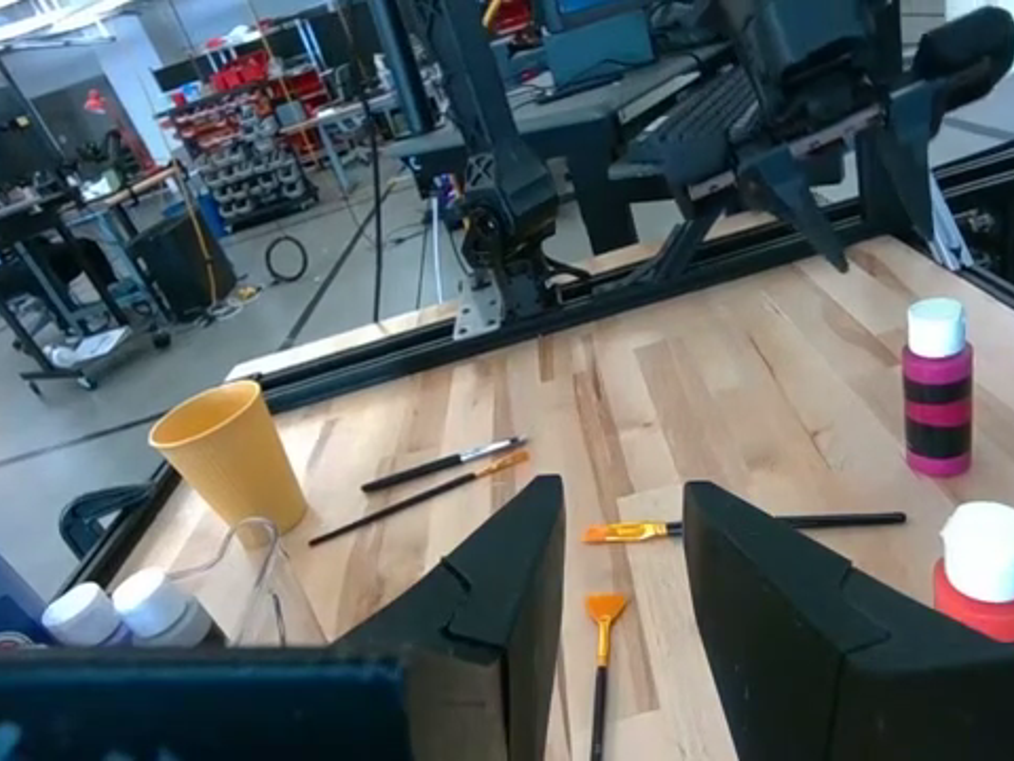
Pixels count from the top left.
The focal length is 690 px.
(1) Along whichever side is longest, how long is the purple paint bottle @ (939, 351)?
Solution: Approx. 4.2 inches.
